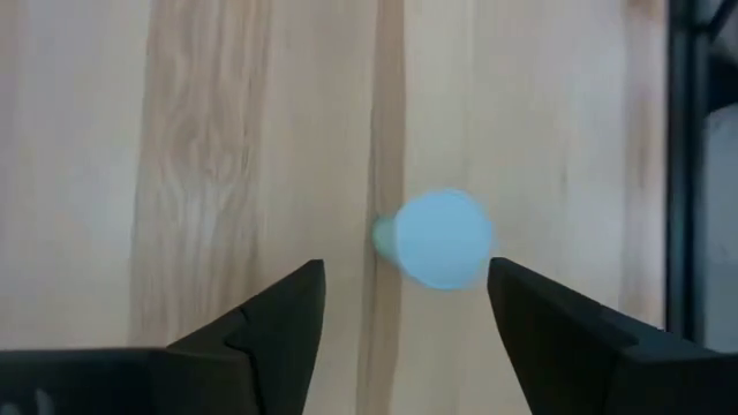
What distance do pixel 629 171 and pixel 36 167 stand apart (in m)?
0.25

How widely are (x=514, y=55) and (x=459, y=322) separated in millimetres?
122

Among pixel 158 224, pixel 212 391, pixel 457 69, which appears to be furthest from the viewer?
pixel 457 69

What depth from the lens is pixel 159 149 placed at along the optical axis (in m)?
0.14

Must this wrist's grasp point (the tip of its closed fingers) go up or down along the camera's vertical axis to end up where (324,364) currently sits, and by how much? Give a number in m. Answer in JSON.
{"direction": "down", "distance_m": 0.042}

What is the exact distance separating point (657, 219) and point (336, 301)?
0.15 m

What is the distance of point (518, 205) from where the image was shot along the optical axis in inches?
6.50

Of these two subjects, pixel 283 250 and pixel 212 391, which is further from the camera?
pixel 283 250

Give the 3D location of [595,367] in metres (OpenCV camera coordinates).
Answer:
(0.038, 0.027, 0.063)

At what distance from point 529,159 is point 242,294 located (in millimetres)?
136

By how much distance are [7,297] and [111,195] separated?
5.0 centimetres

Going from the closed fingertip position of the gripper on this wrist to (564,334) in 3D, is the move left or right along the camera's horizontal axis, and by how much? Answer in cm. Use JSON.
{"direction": "right", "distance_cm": 2.7}

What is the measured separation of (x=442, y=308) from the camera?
0.515ft

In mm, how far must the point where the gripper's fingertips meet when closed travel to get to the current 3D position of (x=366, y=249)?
47

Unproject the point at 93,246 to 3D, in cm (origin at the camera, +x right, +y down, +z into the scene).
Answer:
(-10.5, 1.3, 14.0)

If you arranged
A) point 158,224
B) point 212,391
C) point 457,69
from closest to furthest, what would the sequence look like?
point 212,391 → point 158,224 → point 457,69

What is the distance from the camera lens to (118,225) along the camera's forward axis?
0.14m

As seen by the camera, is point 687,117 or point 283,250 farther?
point 687,117

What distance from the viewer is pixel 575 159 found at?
0.561 ft

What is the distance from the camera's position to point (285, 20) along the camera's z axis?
157mm

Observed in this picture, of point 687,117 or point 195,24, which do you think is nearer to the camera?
point 195,24

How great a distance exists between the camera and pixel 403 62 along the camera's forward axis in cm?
16.2

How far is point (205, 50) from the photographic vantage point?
151mm

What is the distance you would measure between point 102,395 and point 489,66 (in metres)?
0.17

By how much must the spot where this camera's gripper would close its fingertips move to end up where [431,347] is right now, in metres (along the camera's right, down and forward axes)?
(0.014, 0.038, 0.046)

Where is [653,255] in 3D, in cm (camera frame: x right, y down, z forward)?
(13.1, 2.1, 17.3)

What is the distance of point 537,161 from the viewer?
168 millimetres
